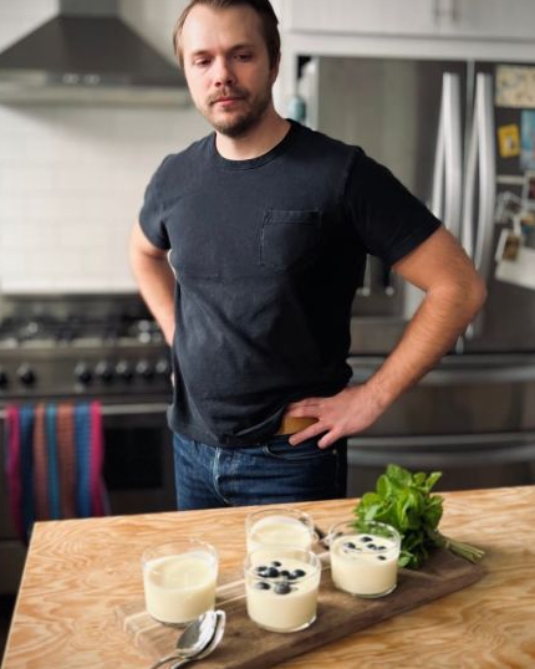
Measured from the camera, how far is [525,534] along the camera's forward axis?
1.30 metres

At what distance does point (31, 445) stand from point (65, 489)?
191mm

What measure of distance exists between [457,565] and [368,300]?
1.63 meters

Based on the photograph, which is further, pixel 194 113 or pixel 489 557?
pixel 194 113

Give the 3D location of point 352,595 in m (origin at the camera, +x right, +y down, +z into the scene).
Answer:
(0.12, 0.36, 1.05)

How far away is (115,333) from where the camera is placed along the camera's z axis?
286cm

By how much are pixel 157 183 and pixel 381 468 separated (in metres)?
1.43

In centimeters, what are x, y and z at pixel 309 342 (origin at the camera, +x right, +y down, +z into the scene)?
(9, 2, 157)

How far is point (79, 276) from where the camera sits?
334 cm

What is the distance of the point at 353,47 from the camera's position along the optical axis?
265cm

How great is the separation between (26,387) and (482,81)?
187cm

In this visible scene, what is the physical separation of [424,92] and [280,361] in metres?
1.44

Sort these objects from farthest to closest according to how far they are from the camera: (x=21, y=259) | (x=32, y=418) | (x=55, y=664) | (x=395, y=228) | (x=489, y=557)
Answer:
1. (x=21, y=259)
2. (x=32, y=418)
3. (x=395, y=228)
4. (x=489, y=557)
5. (x=55, y=664)

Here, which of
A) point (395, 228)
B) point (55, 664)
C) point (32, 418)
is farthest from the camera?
point (32, 418)

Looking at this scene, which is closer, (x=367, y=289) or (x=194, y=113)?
(x=367, y=289)

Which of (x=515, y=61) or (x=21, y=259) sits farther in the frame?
(x=21, y=259)

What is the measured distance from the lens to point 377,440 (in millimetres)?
2743

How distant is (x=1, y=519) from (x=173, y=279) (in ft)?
3.94

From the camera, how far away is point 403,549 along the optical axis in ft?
3.78

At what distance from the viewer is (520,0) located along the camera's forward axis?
2693 millimetres

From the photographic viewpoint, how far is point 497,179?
8.68 ft

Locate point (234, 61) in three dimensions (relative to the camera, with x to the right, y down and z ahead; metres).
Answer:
(-0.06, -0.54, 1.49)

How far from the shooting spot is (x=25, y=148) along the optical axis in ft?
10.5
